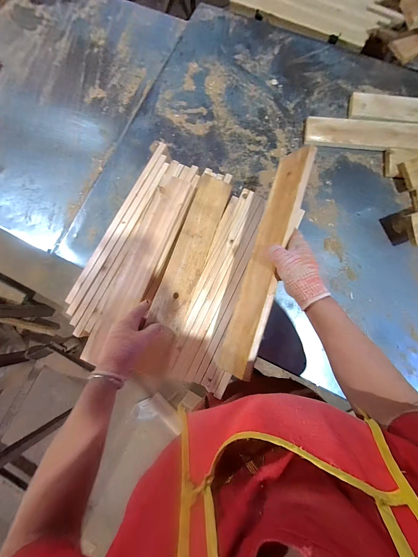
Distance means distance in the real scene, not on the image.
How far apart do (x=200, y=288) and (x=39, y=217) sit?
582 millimetres

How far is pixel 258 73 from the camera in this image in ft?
2.469

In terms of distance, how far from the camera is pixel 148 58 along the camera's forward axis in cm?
78.7

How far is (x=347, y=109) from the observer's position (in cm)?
72.0

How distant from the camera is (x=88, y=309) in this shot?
55.7 centimetres

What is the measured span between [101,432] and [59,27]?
4.349ft

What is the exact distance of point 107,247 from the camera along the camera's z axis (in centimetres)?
58.3

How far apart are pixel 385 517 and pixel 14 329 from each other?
1.616 meters

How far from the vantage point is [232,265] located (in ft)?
1.833

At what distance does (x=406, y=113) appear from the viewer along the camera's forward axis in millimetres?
691

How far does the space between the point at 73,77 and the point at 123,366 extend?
99.9 cm

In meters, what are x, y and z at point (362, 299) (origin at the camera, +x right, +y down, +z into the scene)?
(0.424, 0.059, 0.615)

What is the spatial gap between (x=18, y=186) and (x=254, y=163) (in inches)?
30.44

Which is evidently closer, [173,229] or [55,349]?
[173,229]

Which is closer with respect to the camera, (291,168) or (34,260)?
(291,168)

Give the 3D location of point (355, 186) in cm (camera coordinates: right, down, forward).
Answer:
(44.2, -27.6, 67.2)

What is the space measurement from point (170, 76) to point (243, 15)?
0.354 metres

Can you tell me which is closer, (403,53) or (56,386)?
(403,53)

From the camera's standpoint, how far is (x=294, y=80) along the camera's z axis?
0.735 meters

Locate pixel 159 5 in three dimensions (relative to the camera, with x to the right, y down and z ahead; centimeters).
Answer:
(-33.6, -183.9, 150.3)

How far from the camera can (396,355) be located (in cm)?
58.9

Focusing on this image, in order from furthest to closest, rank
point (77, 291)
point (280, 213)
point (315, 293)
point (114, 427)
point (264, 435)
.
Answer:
1. point (114, 427)
2. point (77, 291)
3. point (280, 213)
4. point (315, 293)
5. point (264, 435)

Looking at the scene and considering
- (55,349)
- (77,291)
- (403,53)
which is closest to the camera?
(77,291)
